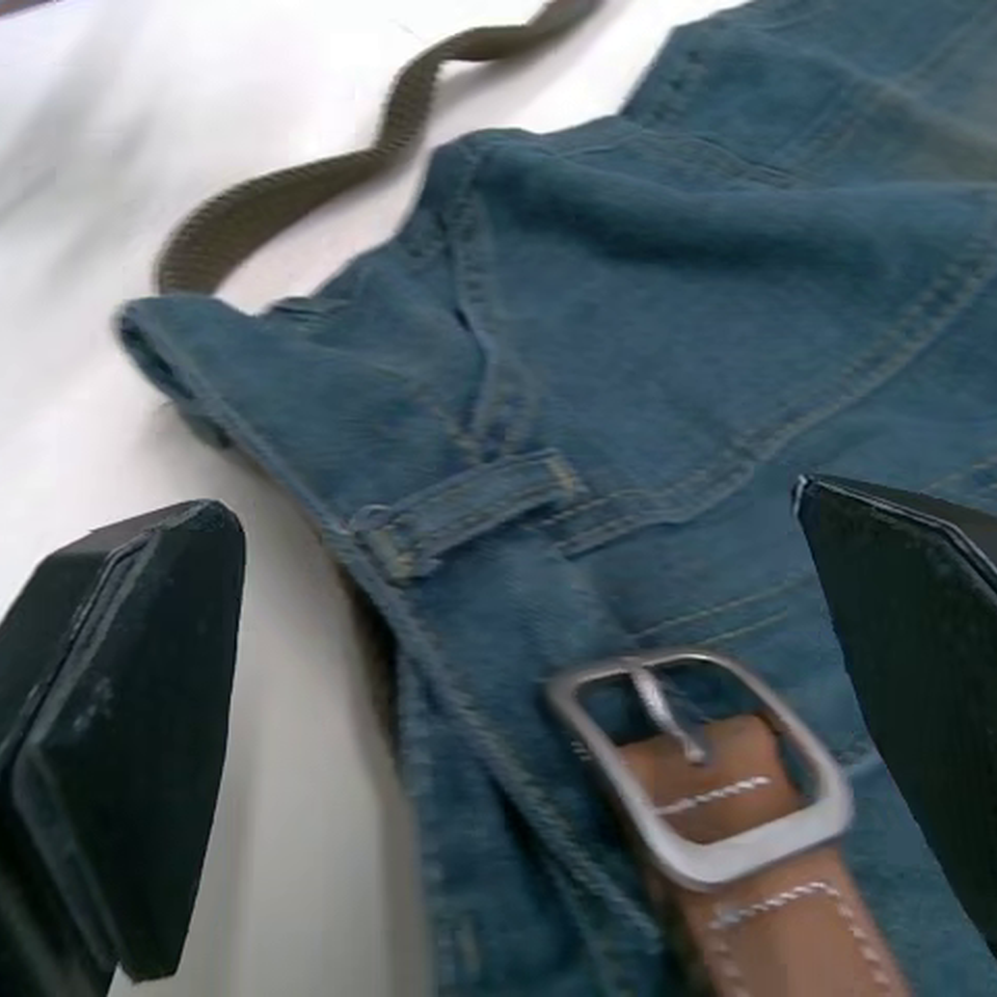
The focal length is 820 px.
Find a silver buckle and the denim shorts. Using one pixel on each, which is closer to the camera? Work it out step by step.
Silver buckle: at (701, 867), depth ≈ 12.0 cm
Denim shorts: at (831, 254), depth ≈ 24.4 cm
Depths: 12.0 < 24.4
Closer to the camera: silver buckle
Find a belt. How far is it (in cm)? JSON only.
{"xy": [734, 831], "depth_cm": 12.7}
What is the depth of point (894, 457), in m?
0.20
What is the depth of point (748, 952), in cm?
11.6
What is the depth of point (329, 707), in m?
0.17
